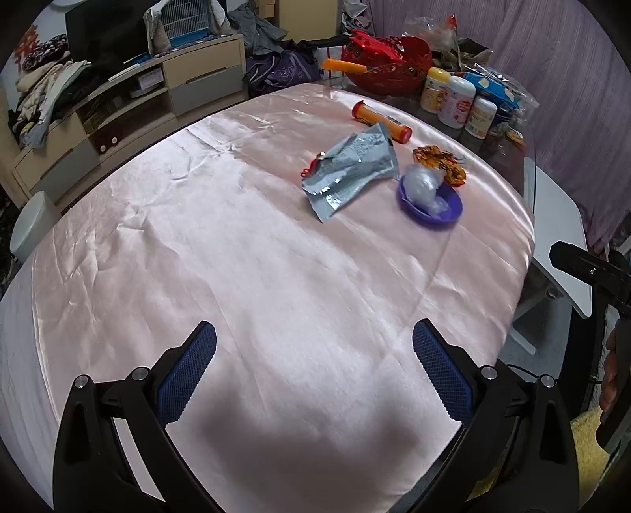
**Along the viewing direction, how far away is the pink tablecloth seen at (237, 257)?**
The pink tablecloth seen at (237, 257) is at a depth of 204 millimeters.

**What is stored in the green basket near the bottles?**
The basket near the bottles is red rather than green, and it holds some red items.

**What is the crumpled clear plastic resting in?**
The crumpled clear plastic is resting in a small, shallow dish.

**How much farther into the scene does the purple dish seen at (447, 214) lie than the spot at (494, 351)?**
The depth of the purple dish seen at (447, 214) minus the depth of the spot at (494, 351) comes out to 77 millimeters.

**Depth estimate for the spot at (210, 214), please.**
The distance from the camera to the spot at (210, 214) comes out to 230 millimeters.

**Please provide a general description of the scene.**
A table covered with a shiny pink cloth holds a few small items, including a silver packet, an orange tube and a purple dish, with a red basket and several bottles near its far edge. Behind it are a cabinet with drawers and items piled on top, as well as a purple-grey curtain. Two dark gripper fingers with blue textured pads extend into the foreground.

